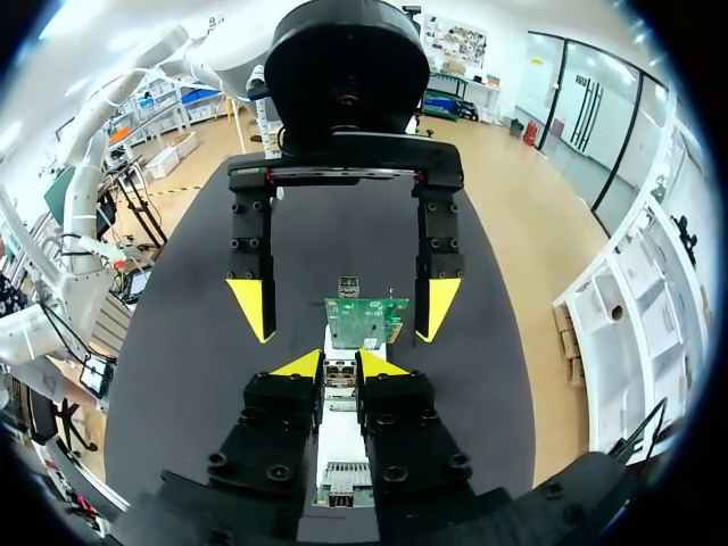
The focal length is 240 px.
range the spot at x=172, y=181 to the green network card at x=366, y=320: 2.95 m
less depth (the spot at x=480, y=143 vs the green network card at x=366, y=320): The green network card at x=366, y=320
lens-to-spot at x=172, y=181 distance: 2.08 m
